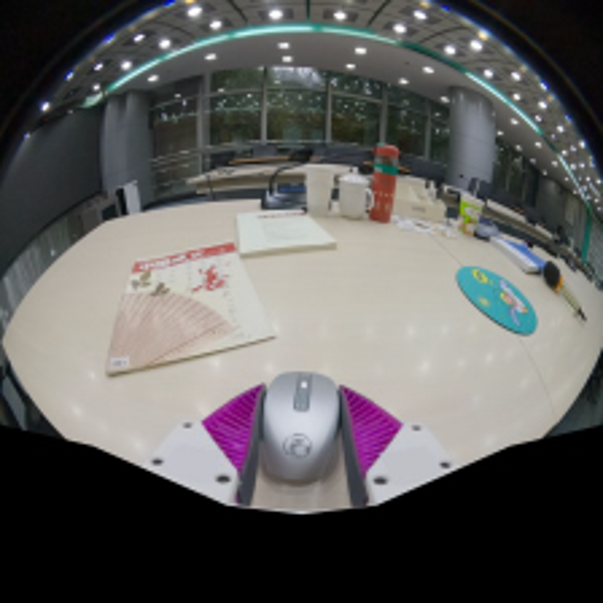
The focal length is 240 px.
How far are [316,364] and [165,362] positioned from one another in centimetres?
16.2

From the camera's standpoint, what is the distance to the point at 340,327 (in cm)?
27.6

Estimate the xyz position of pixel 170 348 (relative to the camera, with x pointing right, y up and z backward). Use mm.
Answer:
(-147, -54, -232)

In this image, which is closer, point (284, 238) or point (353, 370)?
point (353, 370)

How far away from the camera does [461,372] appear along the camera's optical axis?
0.215 meters

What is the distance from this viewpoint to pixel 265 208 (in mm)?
651

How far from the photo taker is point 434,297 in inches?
13.02

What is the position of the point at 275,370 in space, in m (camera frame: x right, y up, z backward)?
(-0.026, -0.068, -0.225)

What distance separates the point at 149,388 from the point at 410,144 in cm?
641.8

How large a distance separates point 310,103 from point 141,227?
5.125m

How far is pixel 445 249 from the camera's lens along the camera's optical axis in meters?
0.499

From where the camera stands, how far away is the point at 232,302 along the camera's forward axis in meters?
0.301

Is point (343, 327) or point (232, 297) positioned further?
point (232, 297)

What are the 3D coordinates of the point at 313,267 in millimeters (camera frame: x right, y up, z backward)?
(19, 54, -386)

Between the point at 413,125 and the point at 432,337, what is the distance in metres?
6.305

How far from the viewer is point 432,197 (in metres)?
0.693

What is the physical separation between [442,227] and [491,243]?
0.690 feet

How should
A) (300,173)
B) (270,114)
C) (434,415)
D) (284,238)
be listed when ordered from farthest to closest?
(270,114) > (300,173) > (284,238) > (434,415)

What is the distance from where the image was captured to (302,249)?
1.416ft

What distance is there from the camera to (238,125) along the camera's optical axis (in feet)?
12.648

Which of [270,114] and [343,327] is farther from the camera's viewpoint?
[270,114]

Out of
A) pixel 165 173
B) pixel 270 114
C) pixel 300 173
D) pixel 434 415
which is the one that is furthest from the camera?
pixel 165 173

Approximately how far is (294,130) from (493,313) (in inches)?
209.86
